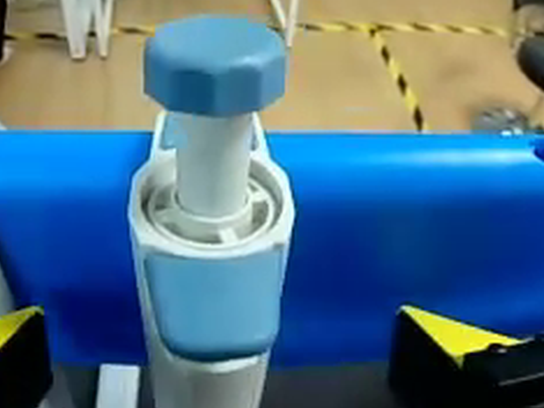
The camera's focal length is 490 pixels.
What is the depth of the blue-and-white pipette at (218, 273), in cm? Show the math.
True size ~ 2.1 cm
Edge pixels: (137, 273), (283, 273)
Size in the image = 283 - 137 = 146 px
Distance = focal length * true size / size in the image = 490 * 2.1 / 146 = 7.0 cm
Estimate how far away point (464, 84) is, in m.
1.761
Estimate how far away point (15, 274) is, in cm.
10.4
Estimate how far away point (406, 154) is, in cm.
9.8
